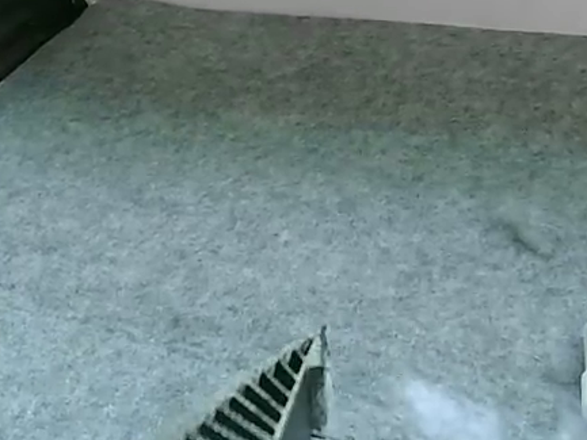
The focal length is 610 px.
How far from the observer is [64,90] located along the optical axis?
0.482 metres

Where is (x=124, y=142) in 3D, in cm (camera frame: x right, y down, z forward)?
(-11.3, -5.1, 42.5)

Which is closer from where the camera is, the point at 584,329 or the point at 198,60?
the point at 584,329

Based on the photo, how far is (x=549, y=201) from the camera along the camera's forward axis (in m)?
0.316

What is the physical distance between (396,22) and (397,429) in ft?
1.023

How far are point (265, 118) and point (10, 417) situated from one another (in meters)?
0.229

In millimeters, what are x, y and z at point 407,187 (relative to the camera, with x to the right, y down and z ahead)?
(64, -19, 345)

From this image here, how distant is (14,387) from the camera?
12.25 inches

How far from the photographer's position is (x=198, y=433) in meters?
0.097

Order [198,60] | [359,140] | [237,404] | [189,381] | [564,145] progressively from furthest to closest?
[198,60]
[359,140]
[564,145]
[189,381]
[237,404]

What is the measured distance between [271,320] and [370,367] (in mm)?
57

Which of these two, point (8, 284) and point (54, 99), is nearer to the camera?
point (8, 284)

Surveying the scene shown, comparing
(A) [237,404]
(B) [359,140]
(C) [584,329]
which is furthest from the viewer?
(B) [359,140]

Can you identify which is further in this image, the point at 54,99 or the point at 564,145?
the point at 54,99

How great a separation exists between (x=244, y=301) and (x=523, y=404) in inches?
5.66

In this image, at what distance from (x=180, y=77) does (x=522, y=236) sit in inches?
10.88

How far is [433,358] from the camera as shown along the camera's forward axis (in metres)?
0.271

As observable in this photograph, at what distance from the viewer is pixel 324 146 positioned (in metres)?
0.382

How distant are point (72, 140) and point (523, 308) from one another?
0.318m

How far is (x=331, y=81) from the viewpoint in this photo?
0.424 meters

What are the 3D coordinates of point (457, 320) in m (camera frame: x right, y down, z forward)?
(0.077, 0.047, 0.281)

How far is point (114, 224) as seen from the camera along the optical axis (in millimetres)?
374

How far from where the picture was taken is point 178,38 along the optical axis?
19.61 inches
